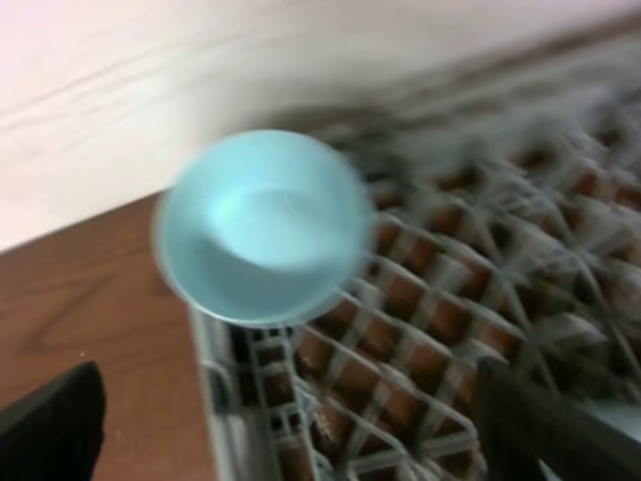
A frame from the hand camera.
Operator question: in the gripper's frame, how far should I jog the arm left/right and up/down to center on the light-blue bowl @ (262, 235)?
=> Left by 1.2 cm, then down by 4.7 cm.
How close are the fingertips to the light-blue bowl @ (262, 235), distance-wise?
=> About 19.8 cm.
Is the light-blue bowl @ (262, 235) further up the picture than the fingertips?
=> Yes.
